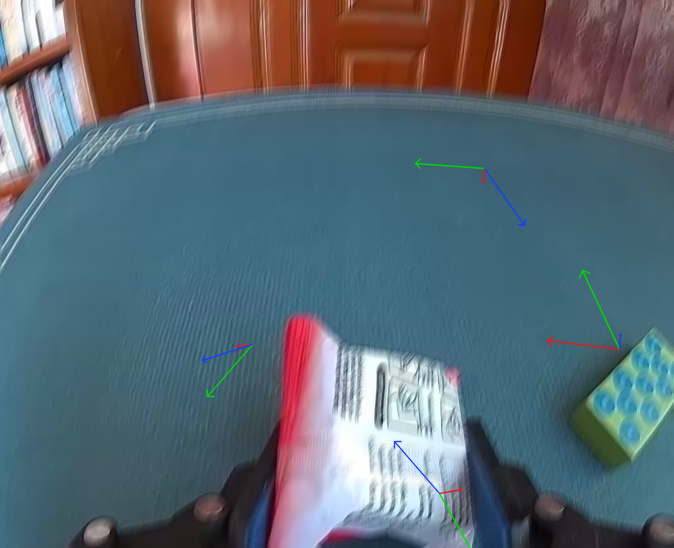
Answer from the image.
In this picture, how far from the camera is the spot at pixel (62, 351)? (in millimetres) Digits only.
153

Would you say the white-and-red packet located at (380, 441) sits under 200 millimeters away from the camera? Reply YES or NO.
YES.

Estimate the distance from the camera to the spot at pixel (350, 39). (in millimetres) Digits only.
725

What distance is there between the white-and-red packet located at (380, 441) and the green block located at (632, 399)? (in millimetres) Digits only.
103

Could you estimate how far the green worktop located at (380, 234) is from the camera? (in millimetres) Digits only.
197

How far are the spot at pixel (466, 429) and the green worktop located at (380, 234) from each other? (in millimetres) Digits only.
116

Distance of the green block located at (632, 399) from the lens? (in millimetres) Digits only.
112

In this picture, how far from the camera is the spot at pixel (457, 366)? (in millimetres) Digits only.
143

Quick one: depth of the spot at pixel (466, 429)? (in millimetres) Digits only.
100

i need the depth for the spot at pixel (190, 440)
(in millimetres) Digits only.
125

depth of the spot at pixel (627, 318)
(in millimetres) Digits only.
156

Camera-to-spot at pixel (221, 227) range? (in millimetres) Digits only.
206

